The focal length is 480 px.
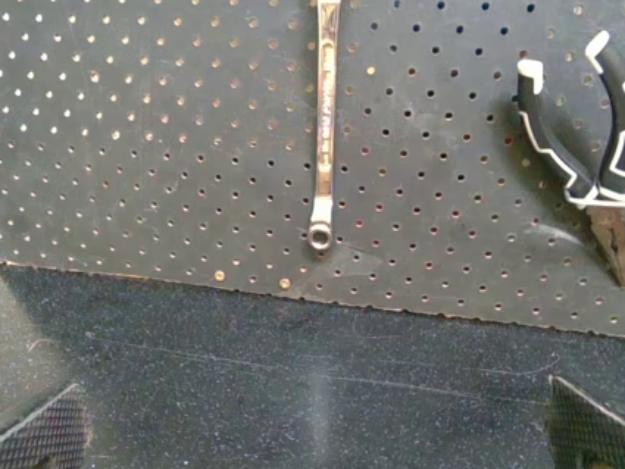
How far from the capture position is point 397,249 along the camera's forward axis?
34.4 centimetres

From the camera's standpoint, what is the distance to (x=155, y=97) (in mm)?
336

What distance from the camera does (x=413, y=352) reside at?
12.80 inches

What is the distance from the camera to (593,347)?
1.084ft

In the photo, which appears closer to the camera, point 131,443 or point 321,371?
point 131,443

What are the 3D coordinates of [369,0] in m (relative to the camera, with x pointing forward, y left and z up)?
(0.293, -0.035, 0.144)

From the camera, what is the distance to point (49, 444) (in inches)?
3.42

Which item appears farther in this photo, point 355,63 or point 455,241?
point 455,241

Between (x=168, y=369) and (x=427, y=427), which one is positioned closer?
(x=427, y=427)

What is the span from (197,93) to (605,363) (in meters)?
0.33

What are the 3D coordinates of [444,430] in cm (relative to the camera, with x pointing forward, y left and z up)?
(27.1, -7.5, -11.1)

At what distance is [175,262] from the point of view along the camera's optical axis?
37.9 cm

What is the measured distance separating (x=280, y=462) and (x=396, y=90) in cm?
23.3

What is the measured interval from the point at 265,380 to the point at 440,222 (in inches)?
6.24

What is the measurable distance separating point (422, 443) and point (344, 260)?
137 millimetres

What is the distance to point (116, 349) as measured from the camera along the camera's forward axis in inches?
12.67

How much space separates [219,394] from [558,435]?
0.766 ft

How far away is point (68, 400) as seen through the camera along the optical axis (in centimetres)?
9.3

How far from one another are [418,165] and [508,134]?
5.9 centimetres

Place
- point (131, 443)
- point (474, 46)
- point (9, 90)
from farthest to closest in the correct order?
point (9, 90), point (474, 46), point (131, 443)

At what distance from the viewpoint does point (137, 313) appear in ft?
1.16

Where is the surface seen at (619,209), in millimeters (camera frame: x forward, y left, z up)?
(305, -196, 16)

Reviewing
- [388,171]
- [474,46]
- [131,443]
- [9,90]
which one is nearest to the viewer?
[131,443]
